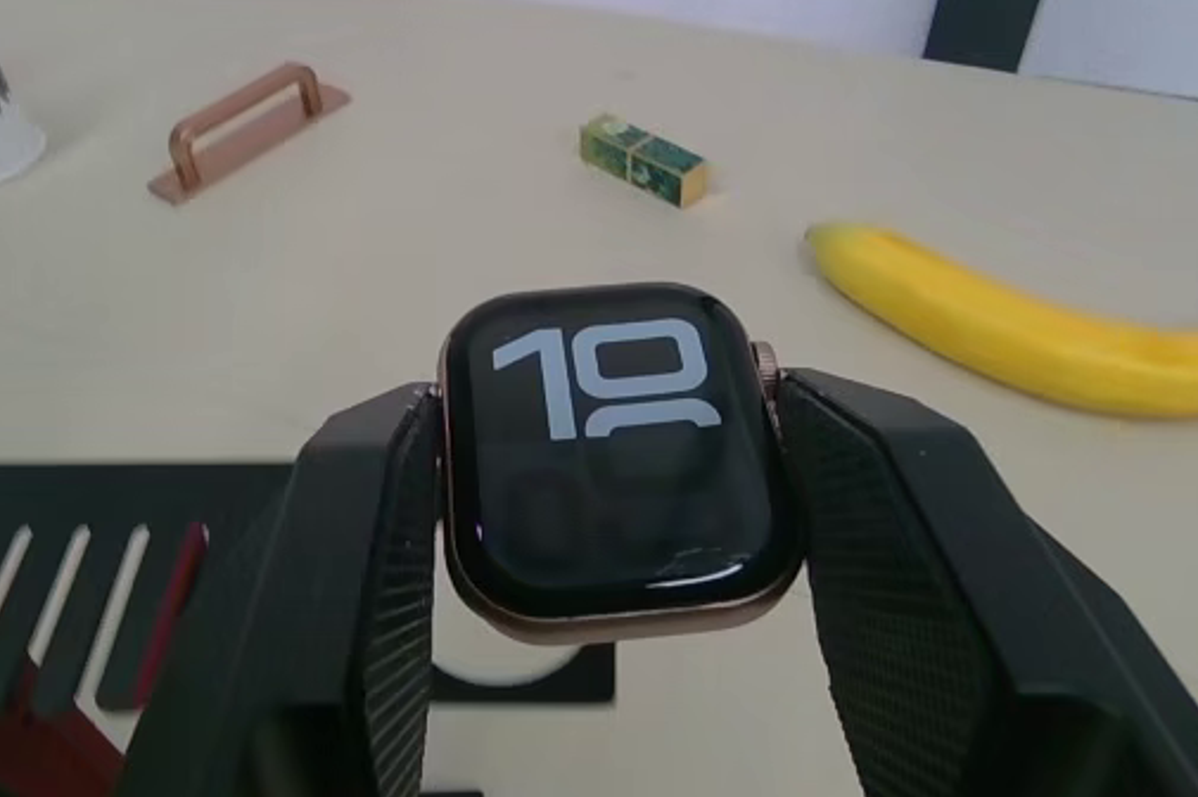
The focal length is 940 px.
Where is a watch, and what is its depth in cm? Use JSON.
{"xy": [620, 501], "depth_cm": 9.1}
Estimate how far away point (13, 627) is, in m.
0.13
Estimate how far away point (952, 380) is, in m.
0.38
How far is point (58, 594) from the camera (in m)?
0.14
